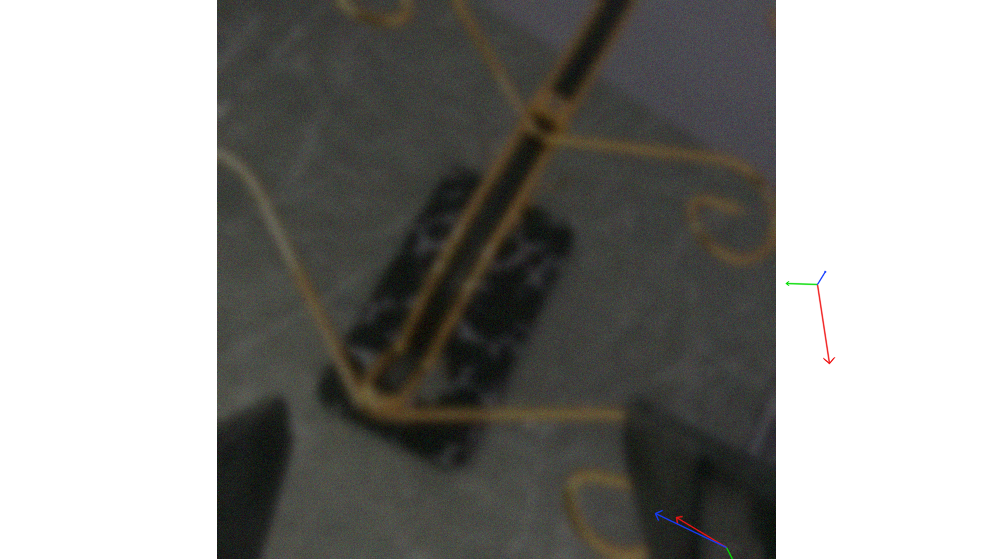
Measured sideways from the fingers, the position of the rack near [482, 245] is 0.2 inches to the right.
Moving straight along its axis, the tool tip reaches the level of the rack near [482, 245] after 4.0 inches.
